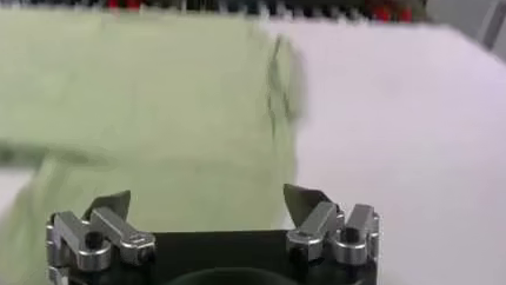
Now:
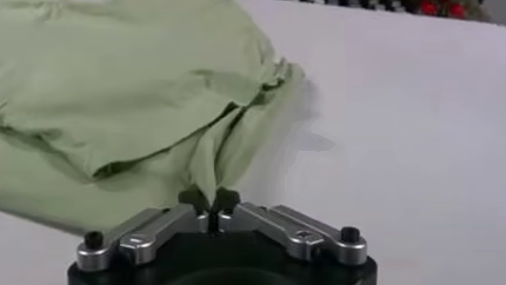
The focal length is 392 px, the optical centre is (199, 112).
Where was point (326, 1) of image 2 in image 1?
[293, 13]
